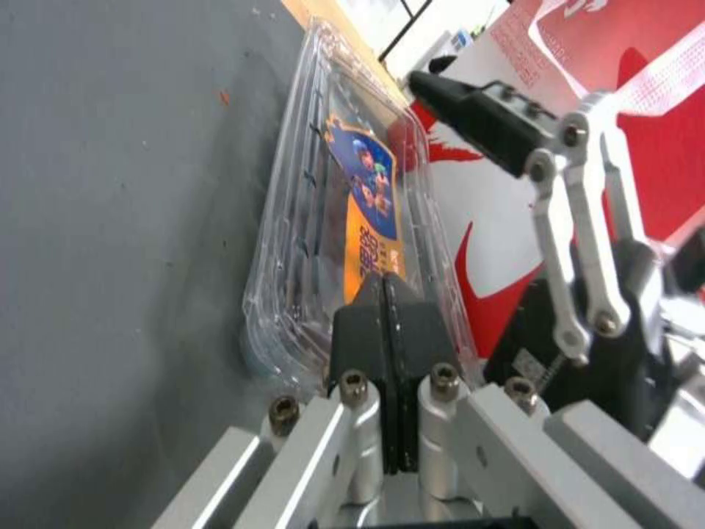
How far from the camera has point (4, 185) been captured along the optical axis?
0.090 metres

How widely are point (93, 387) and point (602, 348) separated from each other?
0.158 metres

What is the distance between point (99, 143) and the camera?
0.117m

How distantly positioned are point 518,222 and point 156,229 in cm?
25.8

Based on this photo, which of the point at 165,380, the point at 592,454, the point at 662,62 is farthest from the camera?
the point at 662,62

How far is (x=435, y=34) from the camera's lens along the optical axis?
2.817 meters

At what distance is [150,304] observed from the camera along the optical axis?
10.8 cm

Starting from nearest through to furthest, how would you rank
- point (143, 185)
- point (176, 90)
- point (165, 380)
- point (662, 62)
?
point (165, 380) < point (143, 185) < point (176, 90) < point (662, 62)

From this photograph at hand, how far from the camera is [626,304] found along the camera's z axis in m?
0.120

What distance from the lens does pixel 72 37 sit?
0.414ft

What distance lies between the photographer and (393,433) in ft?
0.335

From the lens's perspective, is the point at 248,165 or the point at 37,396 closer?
the point at 37,396

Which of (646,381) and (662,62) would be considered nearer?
(646,381)

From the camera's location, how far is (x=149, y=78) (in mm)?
149

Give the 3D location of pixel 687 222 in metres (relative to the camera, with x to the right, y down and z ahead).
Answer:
(0.207, -0.021, 0.217)

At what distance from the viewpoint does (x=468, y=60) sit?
0.373 metres

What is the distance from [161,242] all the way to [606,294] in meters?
0.148

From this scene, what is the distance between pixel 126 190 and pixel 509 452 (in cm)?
12.5

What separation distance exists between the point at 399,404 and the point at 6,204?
0.110 m

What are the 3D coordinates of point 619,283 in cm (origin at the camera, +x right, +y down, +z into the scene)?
(9.3, 0.4, 12.2)

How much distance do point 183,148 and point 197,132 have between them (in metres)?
0.014

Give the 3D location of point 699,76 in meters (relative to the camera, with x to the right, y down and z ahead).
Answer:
(0.192, -0.079, 0.195)
